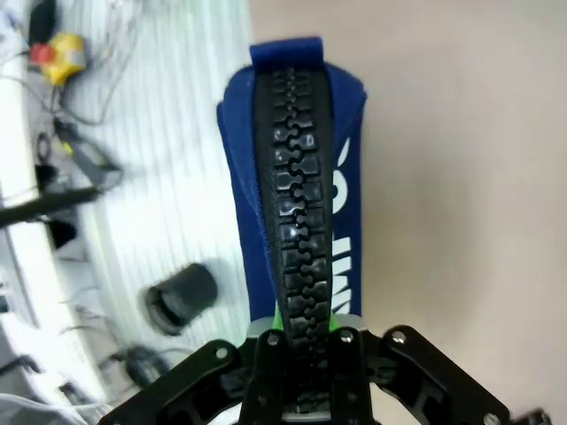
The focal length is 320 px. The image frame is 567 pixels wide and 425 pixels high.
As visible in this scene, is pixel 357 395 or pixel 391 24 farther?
pixel 391 24

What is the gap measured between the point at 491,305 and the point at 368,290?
4.41 inches

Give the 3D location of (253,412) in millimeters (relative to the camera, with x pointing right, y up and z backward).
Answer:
(-8, -53, -77)

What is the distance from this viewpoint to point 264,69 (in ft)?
0.36

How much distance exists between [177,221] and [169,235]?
32mm

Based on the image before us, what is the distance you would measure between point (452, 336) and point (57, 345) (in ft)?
2.55

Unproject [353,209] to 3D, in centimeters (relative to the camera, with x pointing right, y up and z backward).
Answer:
(3.0, 0.4, -13.6)

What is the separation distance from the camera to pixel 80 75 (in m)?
0.50

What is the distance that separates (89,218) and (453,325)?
64.6 cm

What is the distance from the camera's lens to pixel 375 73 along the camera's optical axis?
22.3cm

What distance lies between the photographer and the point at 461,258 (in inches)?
9.14

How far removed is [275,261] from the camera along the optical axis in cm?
9.7

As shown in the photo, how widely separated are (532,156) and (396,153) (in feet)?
0.37

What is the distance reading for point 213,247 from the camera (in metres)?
0.48

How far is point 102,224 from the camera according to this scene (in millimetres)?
568

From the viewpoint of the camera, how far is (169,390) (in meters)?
0.08

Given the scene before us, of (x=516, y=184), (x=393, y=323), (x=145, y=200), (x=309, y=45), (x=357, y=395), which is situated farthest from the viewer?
(x=145, y=200)

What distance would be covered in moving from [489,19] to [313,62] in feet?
0.63

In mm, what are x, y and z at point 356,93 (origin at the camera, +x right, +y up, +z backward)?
(27, 46, -110)

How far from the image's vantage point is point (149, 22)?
428 mm

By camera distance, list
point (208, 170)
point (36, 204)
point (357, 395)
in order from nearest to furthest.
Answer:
point (357, 395), point (36, 204), point (208, 170)

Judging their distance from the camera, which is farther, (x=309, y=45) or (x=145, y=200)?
(x=145, y=200)

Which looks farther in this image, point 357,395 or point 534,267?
point 534,267
